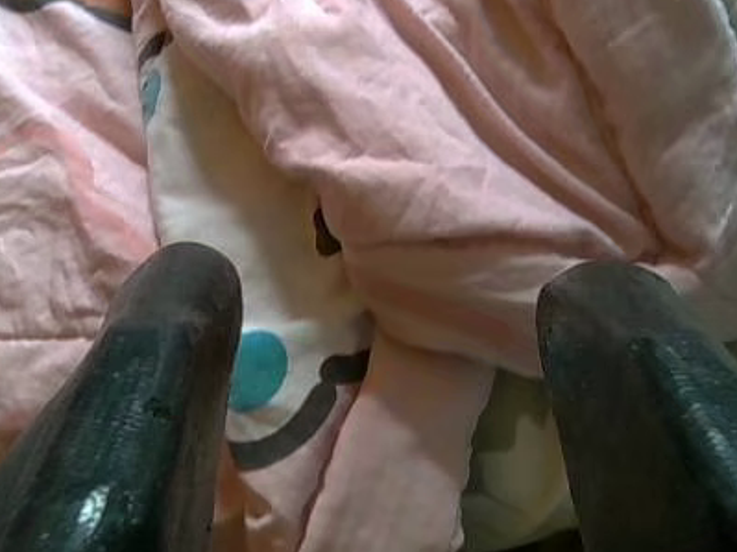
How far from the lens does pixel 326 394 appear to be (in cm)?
24.2

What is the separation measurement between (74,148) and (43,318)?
73 mm

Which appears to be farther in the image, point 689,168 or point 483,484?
point 483,484

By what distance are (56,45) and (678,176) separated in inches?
10.81

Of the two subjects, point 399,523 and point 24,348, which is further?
point 24,348

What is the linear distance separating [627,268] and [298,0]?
0.182m

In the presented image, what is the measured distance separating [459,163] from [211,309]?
15.2cm

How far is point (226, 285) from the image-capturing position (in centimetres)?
9.9

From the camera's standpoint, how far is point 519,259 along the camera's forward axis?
0.731 feet

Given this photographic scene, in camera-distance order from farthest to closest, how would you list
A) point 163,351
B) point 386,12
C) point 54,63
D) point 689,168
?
1. point 54,63
2. point 386,12
3. point 689,168
4. point 163,351

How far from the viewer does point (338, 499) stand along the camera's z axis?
0.782 feet

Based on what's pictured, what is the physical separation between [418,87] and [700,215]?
0.095 metres

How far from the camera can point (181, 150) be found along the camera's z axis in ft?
0.917

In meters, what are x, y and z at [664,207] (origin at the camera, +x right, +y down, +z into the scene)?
(0.090, -0.021, 0.228)

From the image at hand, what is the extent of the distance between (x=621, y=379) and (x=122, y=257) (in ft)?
0.780

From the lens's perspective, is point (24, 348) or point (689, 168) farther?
point (24, 348)

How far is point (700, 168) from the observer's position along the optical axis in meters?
0.225

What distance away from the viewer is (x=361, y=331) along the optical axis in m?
0.247

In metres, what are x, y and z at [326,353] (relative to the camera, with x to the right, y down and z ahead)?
(-0.014, 0.026, 0.245)

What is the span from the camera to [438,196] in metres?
0.220

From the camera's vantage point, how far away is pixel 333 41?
235mm

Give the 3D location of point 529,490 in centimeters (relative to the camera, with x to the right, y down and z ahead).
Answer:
(6.2, 8.3, 29.2)

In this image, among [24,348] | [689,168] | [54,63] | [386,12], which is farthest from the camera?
[54,63]
